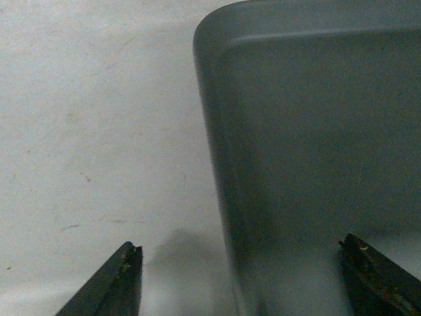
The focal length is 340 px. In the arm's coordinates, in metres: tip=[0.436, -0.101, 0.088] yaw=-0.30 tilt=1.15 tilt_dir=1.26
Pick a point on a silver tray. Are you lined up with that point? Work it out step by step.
Silver tray: at (336, 134)
Where the gripper would land, going straight down: (236, 250)
Gap right in the image ≈ 0.044 m
Gap up in the image ≈ 0.051 m
Image right, in the arm's axes = (cos(yaw), sin(yaw)) = (cos(-0.30), sin(-0.30)) = (0.955, -0.296)
Image up, in the arm's axes = (-sin(yaw), cos(yaw)) = (0.296, 0.955)
Move = gap right × image right + gap up × image up = 0.044 × (0.955, -0.296) + 0.051 × (0.296, 0.955) = (0.057, 0.036) m
Goal = tip + move = (0.436, -0.101) + (0.057, 0.036) = (0.493, -0.065) m
Distance to move = √(0.057² + 0.036²) = 0.067 m
Lined up (within 0.02 m)? 0.067 ≥ 0.02, so no
